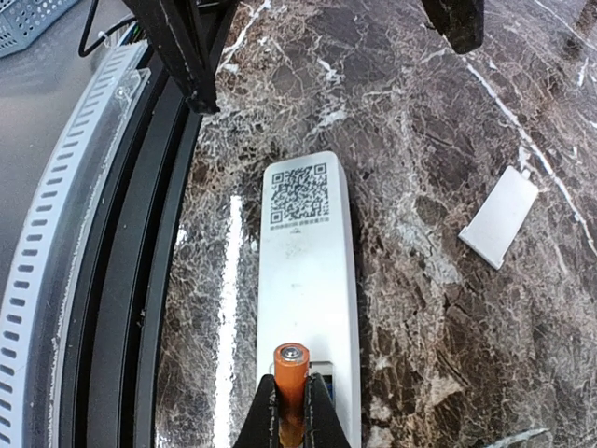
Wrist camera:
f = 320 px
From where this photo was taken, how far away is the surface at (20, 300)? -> 14.4 cm
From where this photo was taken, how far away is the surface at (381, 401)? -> 11.3 cm
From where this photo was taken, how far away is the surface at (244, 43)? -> 23.0 cm
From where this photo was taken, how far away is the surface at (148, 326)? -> 13.6 cm
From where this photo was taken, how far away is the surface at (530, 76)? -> 19.2 cm
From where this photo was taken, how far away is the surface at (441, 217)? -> 14.7 cm
